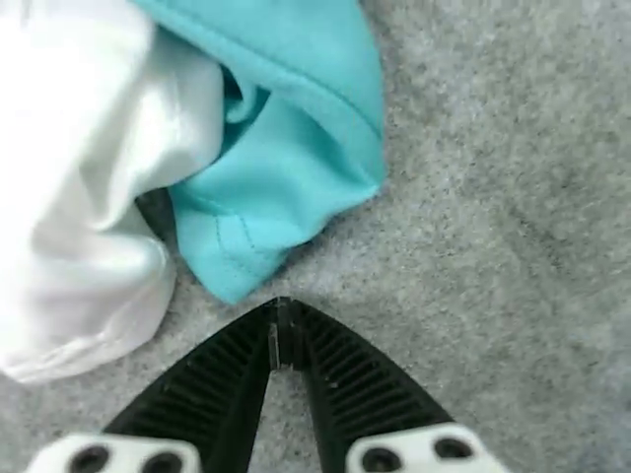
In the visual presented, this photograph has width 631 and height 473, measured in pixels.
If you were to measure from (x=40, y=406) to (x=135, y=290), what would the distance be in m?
0.061

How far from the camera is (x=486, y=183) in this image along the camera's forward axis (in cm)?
12.0

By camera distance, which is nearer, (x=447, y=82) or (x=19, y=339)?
(x=19, y=339)

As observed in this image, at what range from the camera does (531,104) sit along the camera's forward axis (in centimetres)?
11.6

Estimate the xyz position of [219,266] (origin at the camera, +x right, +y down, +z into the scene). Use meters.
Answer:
(-0.021, 0.008, 0.107)

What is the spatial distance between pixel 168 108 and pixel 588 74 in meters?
0.104

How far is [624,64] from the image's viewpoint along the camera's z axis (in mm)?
115

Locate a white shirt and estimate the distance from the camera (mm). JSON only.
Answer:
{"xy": [80, 177], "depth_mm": 80}

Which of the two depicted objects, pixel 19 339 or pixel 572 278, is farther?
pixel 572 278

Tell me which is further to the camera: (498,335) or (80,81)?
(498,335)

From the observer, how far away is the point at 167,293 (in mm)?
114

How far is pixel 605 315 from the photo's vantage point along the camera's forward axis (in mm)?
127

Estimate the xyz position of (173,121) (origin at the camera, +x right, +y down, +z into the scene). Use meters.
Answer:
(-0.025, -0.021, 0.084)

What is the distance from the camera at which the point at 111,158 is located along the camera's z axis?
3.20 inches

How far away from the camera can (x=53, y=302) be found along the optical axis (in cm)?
8.7

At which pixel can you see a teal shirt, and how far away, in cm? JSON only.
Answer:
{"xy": [287, 148], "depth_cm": 9.1}

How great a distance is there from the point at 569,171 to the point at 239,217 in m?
0.088

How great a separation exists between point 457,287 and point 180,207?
0.077 meters

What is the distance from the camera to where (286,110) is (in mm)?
89
